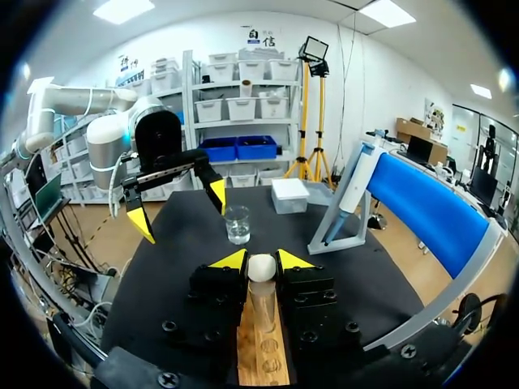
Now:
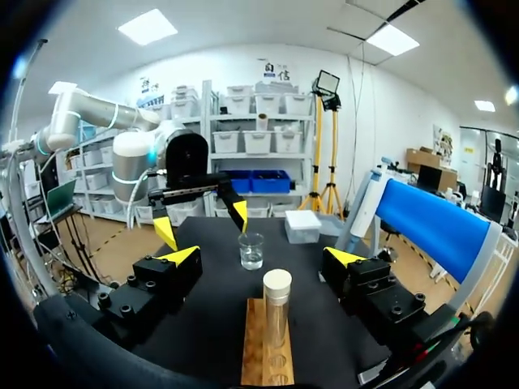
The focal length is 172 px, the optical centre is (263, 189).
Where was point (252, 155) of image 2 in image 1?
[237, 122]
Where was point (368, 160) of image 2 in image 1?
[356, 126]
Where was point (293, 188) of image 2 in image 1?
[279, 153]
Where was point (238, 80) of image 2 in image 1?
[220, 48]
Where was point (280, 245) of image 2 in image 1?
[268, 216]
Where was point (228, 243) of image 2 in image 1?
[214, 217]
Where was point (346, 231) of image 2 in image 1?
[335, 205]
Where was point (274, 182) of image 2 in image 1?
[260, 148]
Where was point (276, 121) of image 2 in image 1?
[261, 87]
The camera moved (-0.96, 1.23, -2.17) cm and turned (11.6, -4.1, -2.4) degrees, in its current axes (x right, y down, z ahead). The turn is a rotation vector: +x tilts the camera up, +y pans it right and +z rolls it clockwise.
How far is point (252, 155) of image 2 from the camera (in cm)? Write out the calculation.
Match in image 1: (237, 122)
Lens distortion: too large to triangulate
Depth ≈ 175.6 cm
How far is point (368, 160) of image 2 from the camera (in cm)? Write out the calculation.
Match in image 1: (356, 126)
Lens distortion: too large to triangulate
Depth ≈ 234.9 cm
